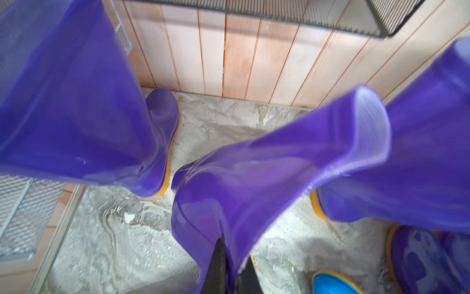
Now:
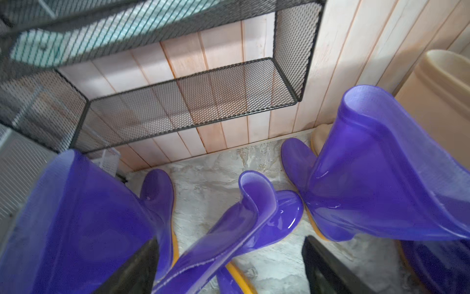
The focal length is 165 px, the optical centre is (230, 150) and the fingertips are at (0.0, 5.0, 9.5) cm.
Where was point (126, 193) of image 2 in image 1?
[134, 83]
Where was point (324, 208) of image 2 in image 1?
[346, 179]
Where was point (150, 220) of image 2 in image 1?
[153, 131]
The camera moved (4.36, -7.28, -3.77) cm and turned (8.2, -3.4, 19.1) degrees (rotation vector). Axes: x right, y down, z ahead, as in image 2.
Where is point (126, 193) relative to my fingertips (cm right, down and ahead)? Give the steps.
Match in image 1: (134, 83)
Lens distortion: small, but non-square pixels can throw off triangulation
Depth ≈ 26.3 cm
Right of the camera ≈ -16.7 cm
Down from the camera ≈ 6.5 cm
Offset = (right, down, depth) - fingertips = (-16.7, 6.5, 26.3) - (0.0, 5.0, 9.5) = (-16.7, 1.5, 16.8) cm
Between the fingers? no
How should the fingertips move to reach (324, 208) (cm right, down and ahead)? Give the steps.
Match in image 1: (346, 179)
Lens distortion: small
With the camera's turn undone = (346, 179) rotated by (-8.2, 3.4, -19.1) degrees = (371, 161)
Parallax in x = 371 - 324 = 47 px
Pixels from centre = 371 - 230 = 141 px
Depth = (focal length × move right - pixels from centre × move ahead) / parallax = (165 × 4.36 - 141 × (-3.77)) / 47 = (719.4 - (-531.57)) / 47 = 1250.97 / 47 = 26.6 cm
Right of the camera ≈ 15.2 cm
Down from the camera ≈ 8.8 cm
Offset = (right, down, depth) - fingertips = (15.2, 8.8, 26.6) - (0.0, 5.0, 9.5) = (15.2, 3.8, 17.1) cm
Between the fingers? no
